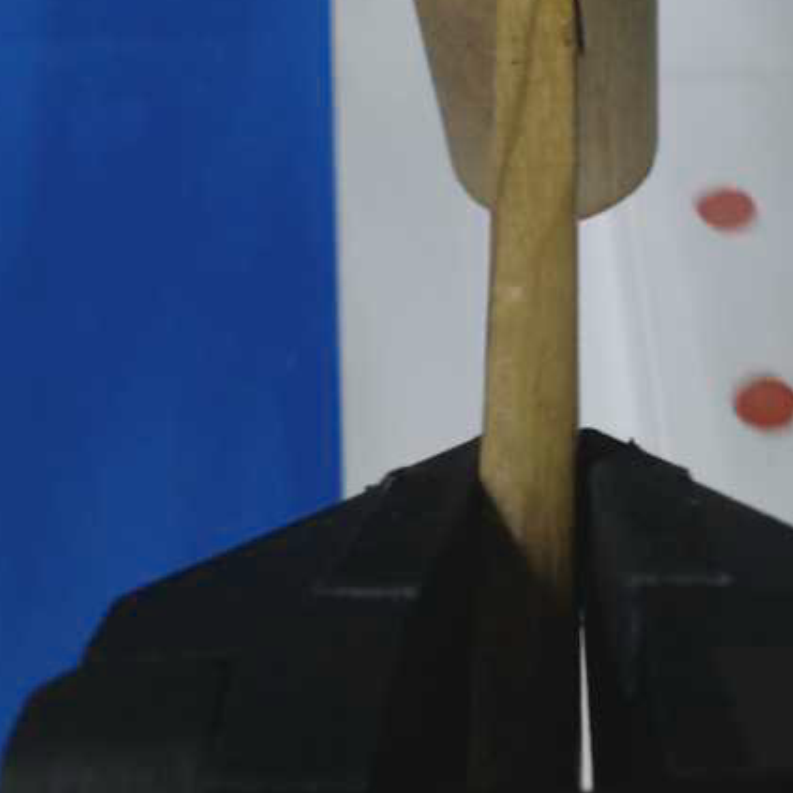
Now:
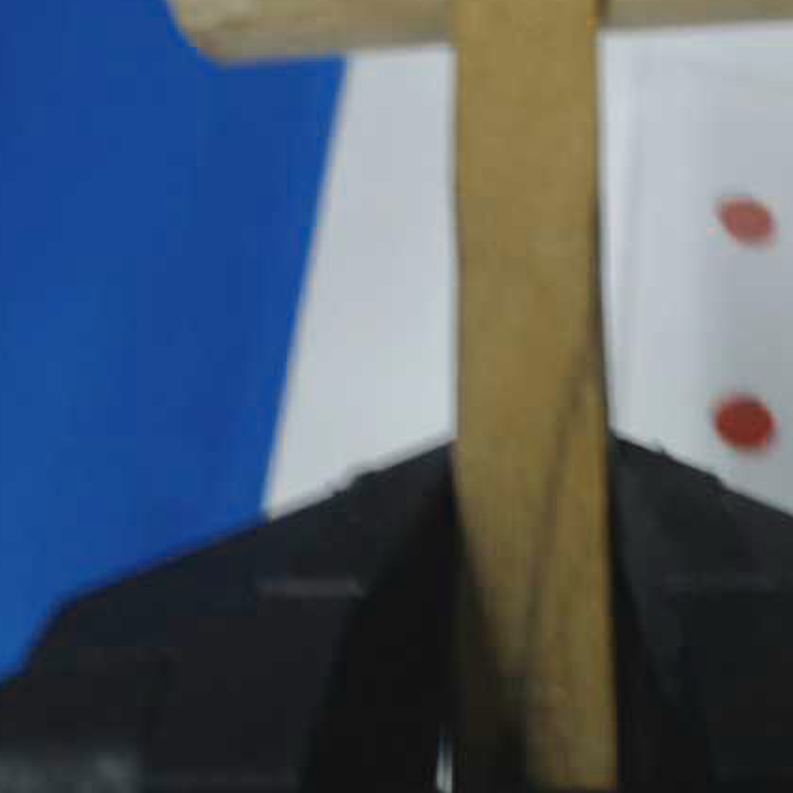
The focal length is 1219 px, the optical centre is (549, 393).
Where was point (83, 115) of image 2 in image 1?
[125, 307]
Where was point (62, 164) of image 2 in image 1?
[116, 354]
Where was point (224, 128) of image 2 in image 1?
[246, 285]
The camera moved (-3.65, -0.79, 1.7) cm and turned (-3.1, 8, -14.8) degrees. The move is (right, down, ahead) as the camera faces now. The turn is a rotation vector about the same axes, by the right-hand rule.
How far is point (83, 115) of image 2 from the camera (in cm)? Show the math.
In image 1: (125, 307)
Lens distortion: small
Without the rotation = (125, 307) rotated by (3.1, -8, 14.8) degrees = (-31, 98)
Shift in x = -31 − 83 = -114 px
Pixels from centre = -31 − 549 = -580 px
Depth = (focal length × move right − pixels from centre × move ahead) / shift = (1219 × (-3.65) − (-580) × 1.7) / (-114) = (-4449.35 − (-986)) / (-114) = -3463.35 / (-114) = 30.4 cm
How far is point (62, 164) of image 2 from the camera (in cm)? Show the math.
In image 1: (116, 354)
Lens distortion: small
Without the rotation = (116, 354) rotated by (3.1, -8, 14.8) degrees = (-53, 144)
Shift in x = -53 − 62 = -115 px
Pixels from centre = -53 − 549 = -602 px
Depth = (focal length × move right − pixels from centre × move ahead) / shift = (1219 × (-3.65) − (-602) × 1.7) / (-115) = (-4449.35 − (-1023.4)) / (-115) = -3425.95 / (-115) = 29.8 cm
